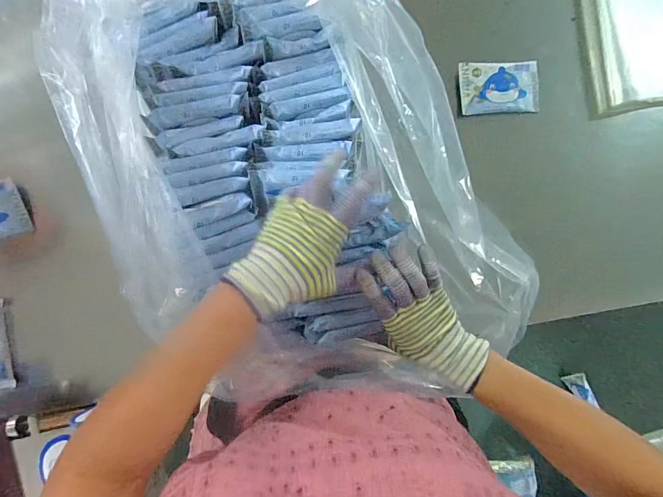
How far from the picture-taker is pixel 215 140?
46.1cm

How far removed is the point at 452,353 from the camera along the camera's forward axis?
1.358 feet

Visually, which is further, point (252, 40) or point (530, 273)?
point (252, 40)

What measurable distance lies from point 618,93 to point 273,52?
599mm

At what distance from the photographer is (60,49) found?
371 mm

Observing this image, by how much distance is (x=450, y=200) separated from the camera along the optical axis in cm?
43.4

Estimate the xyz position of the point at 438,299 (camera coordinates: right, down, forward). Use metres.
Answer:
(0.117, 0.056, 0.414)

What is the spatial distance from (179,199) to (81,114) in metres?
0.129

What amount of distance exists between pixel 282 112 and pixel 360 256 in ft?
0.712

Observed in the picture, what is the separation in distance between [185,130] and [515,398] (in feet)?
1.604

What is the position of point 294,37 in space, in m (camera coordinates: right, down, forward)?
(-0.049, -0.269, 0.476)

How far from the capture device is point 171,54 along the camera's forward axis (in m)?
0.457

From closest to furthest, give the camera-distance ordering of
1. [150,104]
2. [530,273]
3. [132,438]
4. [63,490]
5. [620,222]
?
[63,490] → [132,438] → [530,273] → [150,104] → [620,222]

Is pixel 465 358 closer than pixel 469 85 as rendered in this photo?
Yes

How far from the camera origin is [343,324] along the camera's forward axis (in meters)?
0.448

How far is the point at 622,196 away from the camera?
3.246ft

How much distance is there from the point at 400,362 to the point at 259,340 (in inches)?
6.56

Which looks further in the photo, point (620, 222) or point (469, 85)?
point (620, 222)

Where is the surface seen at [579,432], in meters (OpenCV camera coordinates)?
(0.231, 0.172, 0.354)

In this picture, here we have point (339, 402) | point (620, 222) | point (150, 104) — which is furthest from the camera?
point (620, 222)

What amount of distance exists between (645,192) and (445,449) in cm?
102.2

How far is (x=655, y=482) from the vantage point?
30.3 centimetres

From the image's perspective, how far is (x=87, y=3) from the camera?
0.358m
